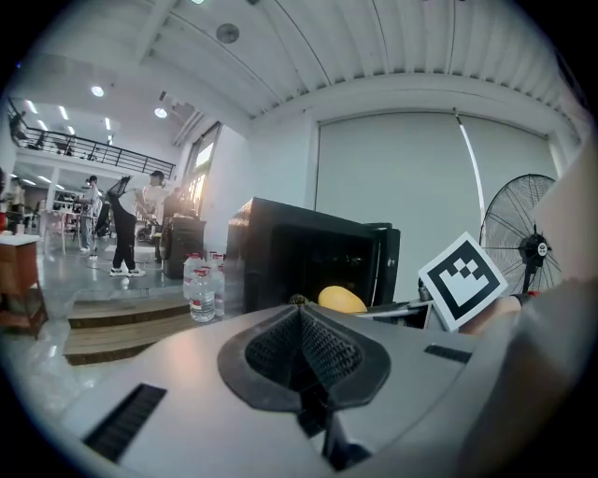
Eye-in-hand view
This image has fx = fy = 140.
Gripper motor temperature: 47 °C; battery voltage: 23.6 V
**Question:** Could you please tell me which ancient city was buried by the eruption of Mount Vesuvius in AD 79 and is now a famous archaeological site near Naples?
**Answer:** Pompeii

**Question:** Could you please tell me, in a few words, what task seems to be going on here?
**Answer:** Possibly picking up a yellow object

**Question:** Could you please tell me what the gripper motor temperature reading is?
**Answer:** 47 °C

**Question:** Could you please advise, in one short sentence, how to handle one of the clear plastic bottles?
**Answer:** Grip it gently around the middle and keep it upright so that it isn't crushed or tipped over.

**Question:** Farther one, the spot at (387, 299) or the mango at (342, 300)? Format: JSON
**Answer:** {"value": "spot at (387, 299)"}

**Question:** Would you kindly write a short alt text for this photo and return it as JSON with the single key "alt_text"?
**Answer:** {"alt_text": "Fisheye view from a gripper facing a black box-like appliance, with clear bottles, a large fan and people in the background."}

**Question:** Find the depth of the spot at (179, 182). Answer in meters. Format: JSON
**Answer:** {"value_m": 4.0}

